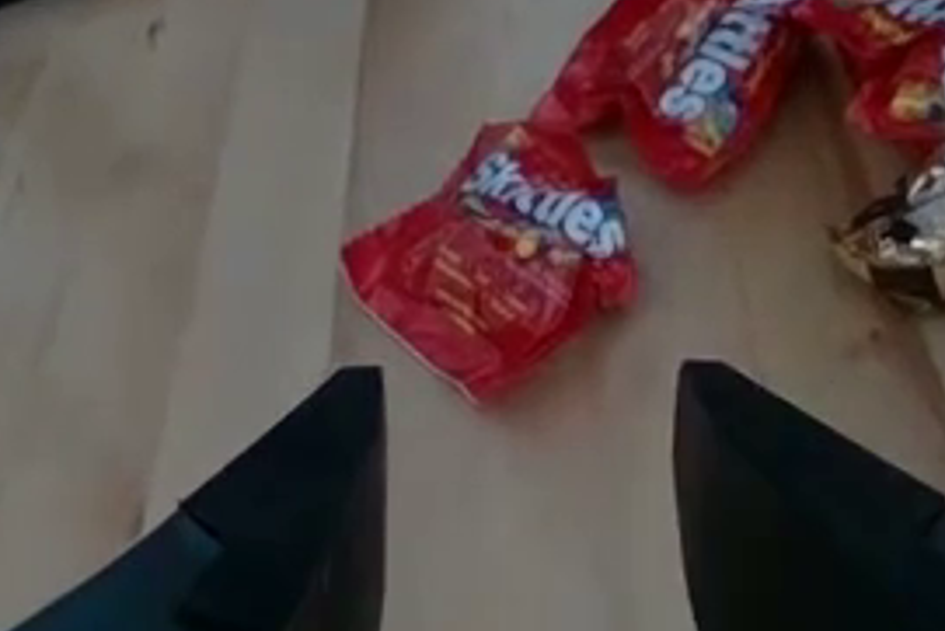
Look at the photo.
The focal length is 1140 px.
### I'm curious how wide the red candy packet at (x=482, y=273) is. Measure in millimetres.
64 mm

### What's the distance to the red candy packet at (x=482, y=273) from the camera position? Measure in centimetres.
27.9 cm

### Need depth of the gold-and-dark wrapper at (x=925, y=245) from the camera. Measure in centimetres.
23.1 cm

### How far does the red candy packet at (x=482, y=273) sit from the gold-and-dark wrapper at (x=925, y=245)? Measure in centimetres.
10.0 cm

